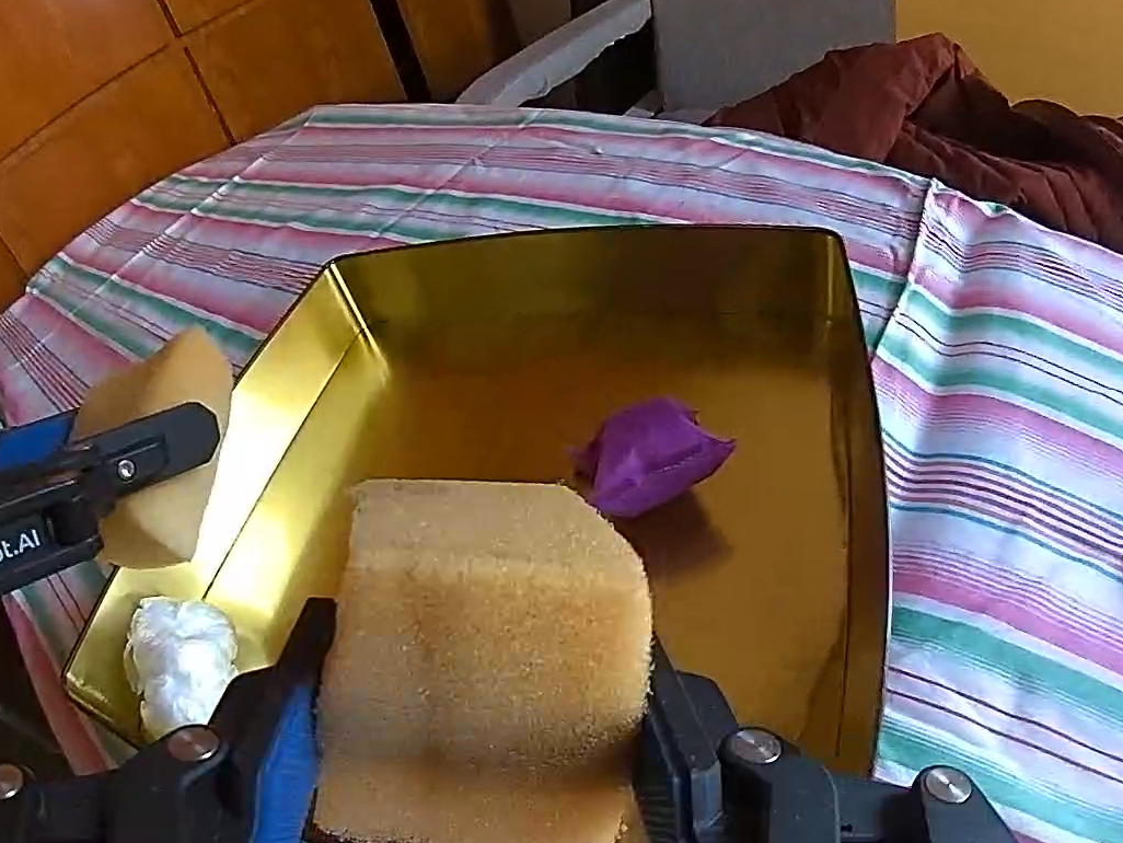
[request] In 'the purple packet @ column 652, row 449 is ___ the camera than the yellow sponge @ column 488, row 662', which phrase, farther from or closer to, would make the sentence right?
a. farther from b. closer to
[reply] a
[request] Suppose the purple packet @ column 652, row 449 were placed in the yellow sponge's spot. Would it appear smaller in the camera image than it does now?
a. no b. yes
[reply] a
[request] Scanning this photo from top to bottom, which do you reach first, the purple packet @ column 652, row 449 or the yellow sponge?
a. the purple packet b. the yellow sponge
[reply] a
